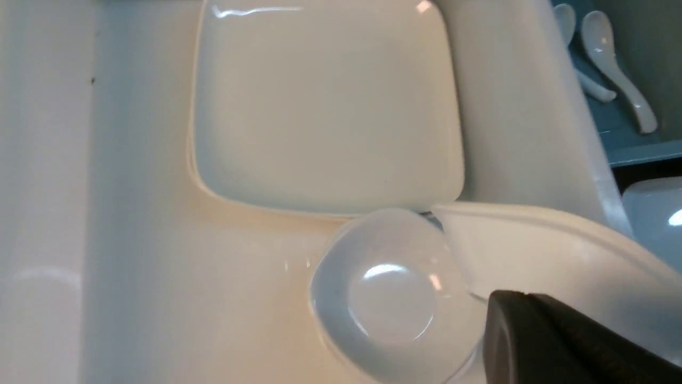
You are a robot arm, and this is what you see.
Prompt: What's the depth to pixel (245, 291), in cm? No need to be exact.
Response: 39 cm

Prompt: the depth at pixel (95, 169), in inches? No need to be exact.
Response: 16 in

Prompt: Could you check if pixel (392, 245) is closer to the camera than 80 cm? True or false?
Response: True

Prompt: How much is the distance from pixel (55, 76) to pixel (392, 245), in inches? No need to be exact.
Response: 12 in

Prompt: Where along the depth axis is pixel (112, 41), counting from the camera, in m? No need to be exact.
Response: 0.46 m

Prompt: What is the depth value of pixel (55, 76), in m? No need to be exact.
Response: 0.40 m

